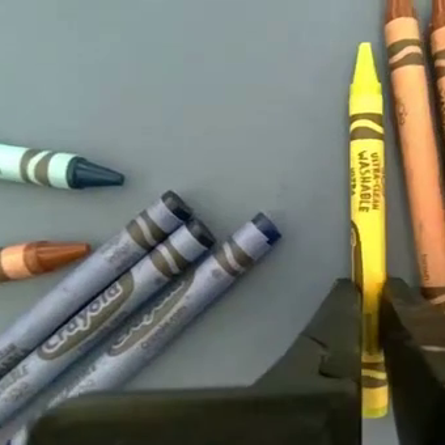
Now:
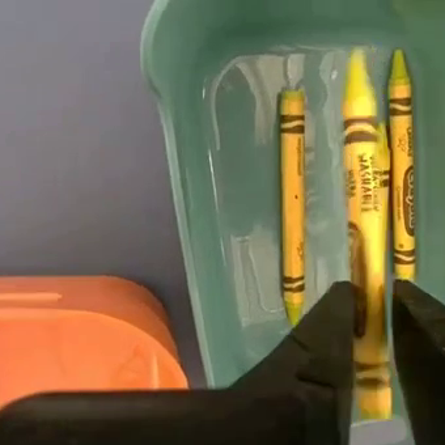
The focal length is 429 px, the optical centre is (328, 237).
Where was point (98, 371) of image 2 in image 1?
out of view
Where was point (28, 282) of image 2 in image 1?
out of view
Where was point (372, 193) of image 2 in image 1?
moved
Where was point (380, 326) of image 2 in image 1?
moved
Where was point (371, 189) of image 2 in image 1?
moved
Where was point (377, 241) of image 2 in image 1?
moved
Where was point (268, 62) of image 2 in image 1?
out of view
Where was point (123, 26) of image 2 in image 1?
out of view
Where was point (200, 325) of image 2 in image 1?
out of view
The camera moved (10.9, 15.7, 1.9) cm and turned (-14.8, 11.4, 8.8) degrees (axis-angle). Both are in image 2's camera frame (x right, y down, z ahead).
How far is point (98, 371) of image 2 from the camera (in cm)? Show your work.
Same point in image 1: out of view, so can't triangulate
Depth by eye ≈ 15.8 cm
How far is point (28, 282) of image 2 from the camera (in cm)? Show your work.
Same point in image 1: out of view, so can't triangulate
Depth by eye ≈ 13.5 cm
